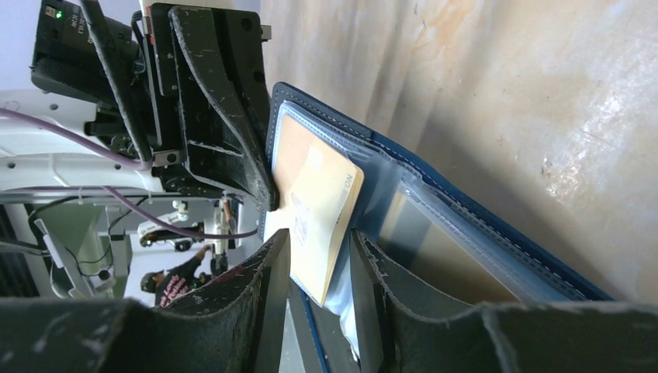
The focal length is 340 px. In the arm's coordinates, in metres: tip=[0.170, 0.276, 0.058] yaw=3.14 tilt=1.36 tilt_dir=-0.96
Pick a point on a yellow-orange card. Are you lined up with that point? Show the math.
Yellow-orange card: at (322, 210)
Where the gripper would land, going straight down: (331, 234)
Offset right in the picture ≈ -0.002 m
Offset up in the picture ≈ 0.011 m
Picture right, in the arm's axes = (cos(yaw), sin(yaw)) = (cos(3.14), sin(3.14)) = (-1.000, 0.002)
Picture up, in the arm's axes = (-sin(yaw), cos(yaw)) = (-0.002, -1.000)
Move = offset right × picture right + offset up × picture up = -0.002 × (-1.000, 0.002) + 0.011 × (-0.002, -1.000) = (0.002, -0.011) m
New position = tip + move = (0.170, 0.276) + (0.002, -0.011) = (0.172, 0.265) m
Distance to move = √(0.002² + (-0.011)²) = 0.011 m
Lined up (within 0.02 m)? 0.011 < 0.02, so yes
